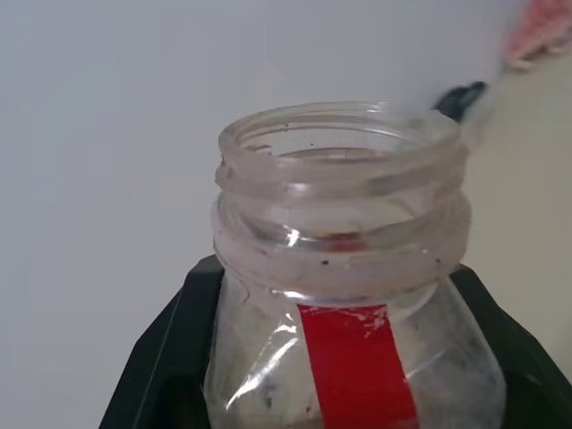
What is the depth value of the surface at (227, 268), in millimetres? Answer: 72 millimetres
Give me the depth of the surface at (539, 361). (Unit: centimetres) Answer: 6.5 centimetres
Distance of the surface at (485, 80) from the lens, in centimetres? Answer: 65.1 centimetres
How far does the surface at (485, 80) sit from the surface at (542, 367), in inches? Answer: 27.5 inches
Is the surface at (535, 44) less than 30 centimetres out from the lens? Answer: No
